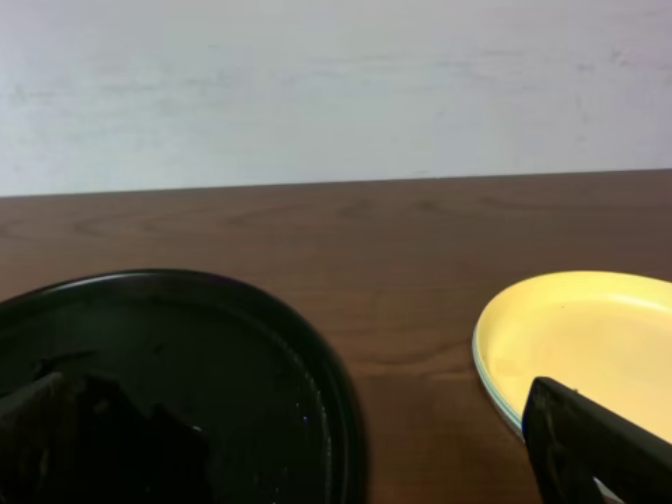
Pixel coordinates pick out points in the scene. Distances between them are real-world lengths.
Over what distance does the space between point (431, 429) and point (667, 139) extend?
0.56m

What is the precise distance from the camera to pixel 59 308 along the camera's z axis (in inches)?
14.77

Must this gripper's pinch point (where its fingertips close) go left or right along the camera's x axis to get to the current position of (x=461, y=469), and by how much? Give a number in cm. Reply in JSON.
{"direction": "right", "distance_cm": 7.7}

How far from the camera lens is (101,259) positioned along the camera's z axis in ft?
1.52

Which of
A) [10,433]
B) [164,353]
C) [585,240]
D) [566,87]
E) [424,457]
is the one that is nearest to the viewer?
[10,433]

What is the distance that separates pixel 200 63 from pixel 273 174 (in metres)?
0.16

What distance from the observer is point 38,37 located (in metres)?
0.49

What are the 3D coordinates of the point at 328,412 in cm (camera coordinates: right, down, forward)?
(-0.5, 9.9, 28.2)

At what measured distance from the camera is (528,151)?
0.62 m

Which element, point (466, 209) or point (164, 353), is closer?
point (164, 353)

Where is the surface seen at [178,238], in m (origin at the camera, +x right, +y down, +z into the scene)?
(-0.178, -0.015, 0.499)

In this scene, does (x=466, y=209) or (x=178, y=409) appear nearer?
(x=178, y=409)

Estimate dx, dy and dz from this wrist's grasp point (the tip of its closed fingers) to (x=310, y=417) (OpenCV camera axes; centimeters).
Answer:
(-0.8, 6.9, 18.9)

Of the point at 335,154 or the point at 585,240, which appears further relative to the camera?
the point at 335,154

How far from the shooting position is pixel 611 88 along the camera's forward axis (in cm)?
58.1

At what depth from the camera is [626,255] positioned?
17.42 inches

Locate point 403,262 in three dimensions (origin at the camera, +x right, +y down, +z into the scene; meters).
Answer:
(0.063, 0.010, 0.442)

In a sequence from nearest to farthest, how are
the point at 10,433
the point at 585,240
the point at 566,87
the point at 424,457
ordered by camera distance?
the point at 10,433 < the point at 424,457 < the point at 585,240 < the point at 566,87

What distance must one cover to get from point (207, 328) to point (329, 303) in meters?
0.10

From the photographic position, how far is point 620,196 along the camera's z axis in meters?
0.56

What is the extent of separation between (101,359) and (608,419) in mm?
346

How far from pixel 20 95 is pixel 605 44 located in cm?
70.7

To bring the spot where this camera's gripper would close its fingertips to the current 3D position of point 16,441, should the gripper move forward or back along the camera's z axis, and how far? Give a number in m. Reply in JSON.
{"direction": "back", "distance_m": 0.023}

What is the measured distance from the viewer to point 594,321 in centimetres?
35.3

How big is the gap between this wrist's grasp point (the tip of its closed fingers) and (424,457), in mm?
196

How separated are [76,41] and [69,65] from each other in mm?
30

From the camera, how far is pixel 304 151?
0.59m
